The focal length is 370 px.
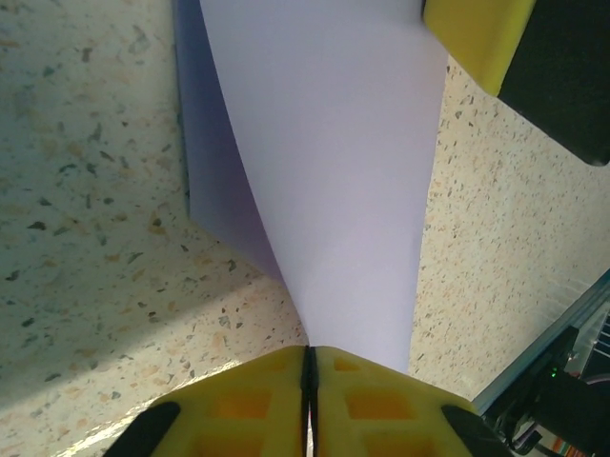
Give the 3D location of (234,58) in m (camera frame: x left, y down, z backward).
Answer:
(0.016, -0.039, -0.086)

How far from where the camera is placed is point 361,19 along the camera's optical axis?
0.104 meters

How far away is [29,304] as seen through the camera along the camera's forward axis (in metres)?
0.076

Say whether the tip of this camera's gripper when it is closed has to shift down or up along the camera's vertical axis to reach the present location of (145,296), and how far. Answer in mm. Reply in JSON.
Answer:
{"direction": "up", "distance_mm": 17}

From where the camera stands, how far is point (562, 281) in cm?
35.2

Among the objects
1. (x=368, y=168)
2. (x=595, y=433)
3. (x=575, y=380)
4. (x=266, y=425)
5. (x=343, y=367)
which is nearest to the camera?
(x=266, y=425)

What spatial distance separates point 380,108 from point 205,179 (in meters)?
0.064

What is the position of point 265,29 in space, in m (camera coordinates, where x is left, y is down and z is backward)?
(0.009, -0.047, -0.088)

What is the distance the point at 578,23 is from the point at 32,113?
0.375ft

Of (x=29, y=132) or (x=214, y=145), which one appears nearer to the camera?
(x=29, y=132)

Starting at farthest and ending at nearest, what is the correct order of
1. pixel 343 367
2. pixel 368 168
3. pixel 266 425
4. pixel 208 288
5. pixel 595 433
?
pixel 595 433, pixel 368 168, pixel 208 288, pixel 343 367, pixel 266 425

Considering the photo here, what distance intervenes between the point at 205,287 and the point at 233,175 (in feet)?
0.104

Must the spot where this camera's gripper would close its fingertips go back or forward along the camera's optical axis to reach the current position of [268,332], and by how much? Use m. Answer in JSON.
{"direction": "forward", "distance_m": 0.030}

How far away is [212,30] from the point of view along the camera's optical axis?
0.080m

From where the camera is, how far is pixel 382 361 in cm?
17.6

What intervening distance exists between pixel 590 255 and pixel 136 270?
0.459 m

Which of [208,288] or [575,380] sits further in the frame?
[575,380]

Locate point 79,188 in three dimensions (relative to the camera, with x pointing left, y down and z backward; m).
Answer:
(0.046, -0.008, -0.075)

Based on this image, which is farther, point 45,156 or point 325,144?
point 325,144

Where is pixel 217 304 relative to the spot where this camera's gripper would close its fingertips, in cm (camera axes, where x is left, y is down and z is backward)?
(2.6, -1.2, -1.3)

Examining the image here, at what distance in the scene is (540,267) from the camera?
292 mm

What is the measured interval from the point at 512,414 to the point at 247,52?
0.423m

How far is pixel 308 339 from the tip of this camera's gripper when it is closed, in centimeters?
4.4

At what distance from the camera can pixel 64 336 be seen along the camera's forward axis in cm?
8.3

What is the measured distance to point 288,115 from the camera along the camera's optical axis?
100mm

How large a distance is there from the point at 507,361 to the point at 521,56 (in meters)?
0.306

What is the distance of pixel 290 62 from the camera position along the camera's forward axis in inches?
3.74
